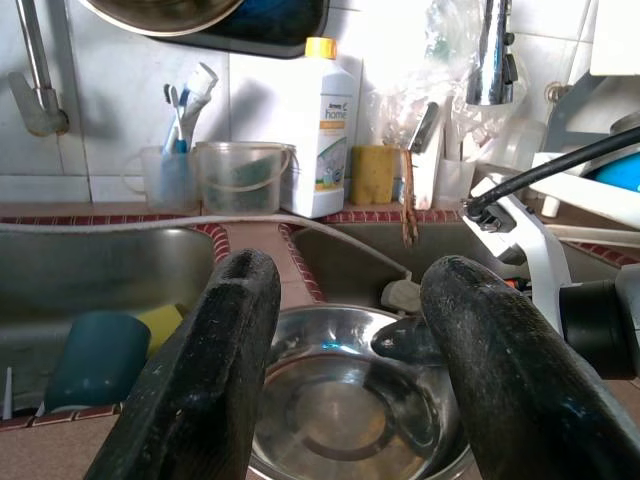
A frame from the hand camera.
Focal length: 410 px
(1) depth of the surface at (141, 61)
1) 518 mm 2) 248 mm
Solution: 1
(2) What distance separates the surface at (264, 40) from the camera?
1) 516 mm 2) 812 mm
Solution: 1
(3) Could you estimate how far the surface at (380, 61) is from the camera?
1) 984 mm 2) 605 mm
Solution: 2
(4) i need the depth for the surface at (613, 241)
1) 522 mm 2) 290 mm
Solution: 1
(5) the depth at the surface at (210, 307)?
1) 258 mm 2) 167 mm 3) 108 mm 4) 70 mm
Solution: 4
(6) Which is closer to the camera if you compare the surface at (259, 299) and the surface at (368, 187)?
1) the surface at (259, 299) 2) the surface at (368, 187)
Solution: 1
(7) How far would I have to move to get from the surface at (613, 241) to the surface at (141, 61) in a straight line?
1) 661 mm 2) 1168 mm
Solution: 1
